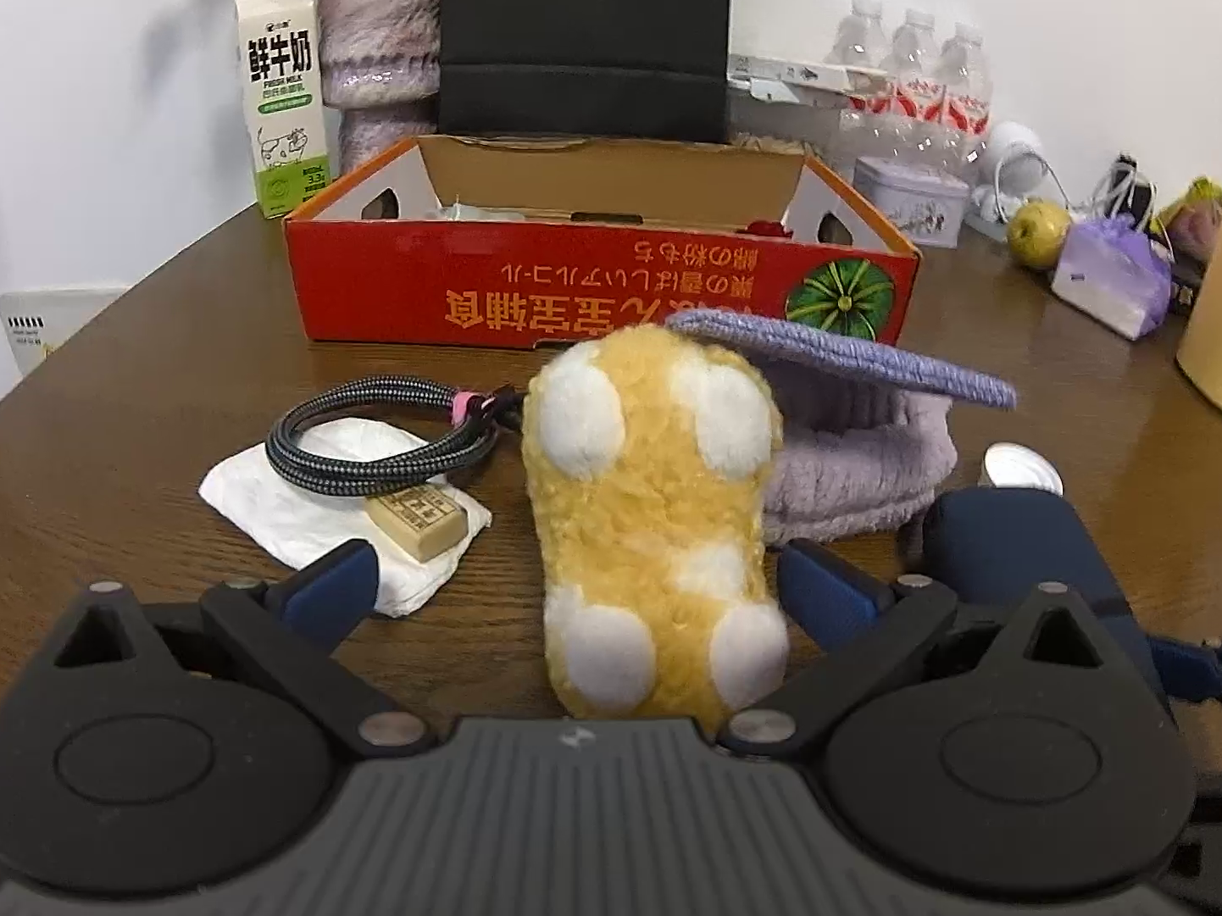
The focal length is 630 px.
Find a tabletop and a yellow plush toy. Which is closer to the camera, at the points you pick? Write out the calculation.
Tabletop: at (117, 350), depth ≈ 33.4 cm
Yellow plush toy: at (651, 528), depth ≈ 12.8 cm
Depths: 12.8 < 33.4
Closer to the camera: yellow plush toy
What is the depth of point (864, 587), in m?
0.104
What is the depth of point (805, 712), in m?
0.062
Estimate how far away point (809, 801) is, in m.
0.047
